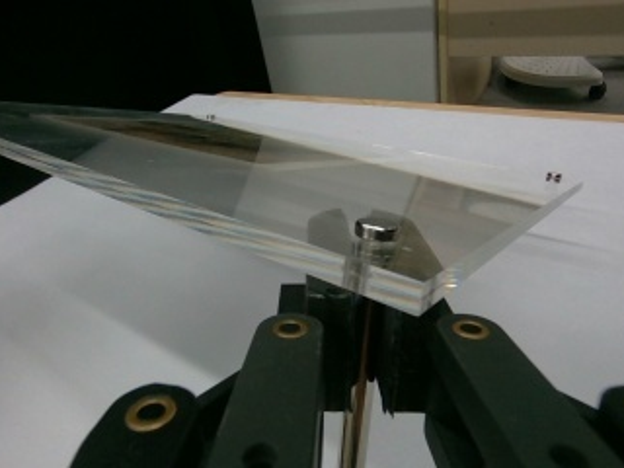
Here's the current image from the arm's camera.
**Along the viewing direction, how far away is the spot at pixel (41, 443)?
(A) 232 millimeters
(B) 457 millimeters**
A

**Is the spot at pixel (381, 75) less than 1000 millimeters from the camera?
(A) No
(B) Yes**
A

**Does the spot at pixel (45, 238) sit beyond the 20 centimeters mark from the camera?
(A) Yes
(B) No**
A

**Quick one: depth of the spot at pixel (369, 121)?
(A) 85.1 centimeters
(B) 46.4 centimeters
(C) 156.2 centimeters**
B

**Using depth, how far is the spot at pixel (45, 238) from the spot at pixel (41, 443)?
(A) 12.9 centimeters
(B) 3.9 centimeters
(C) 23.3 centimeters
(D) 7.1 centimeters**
C

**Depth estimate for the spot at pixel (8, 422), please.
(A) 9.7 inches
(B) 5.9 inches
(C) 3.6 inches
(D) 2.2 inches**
A

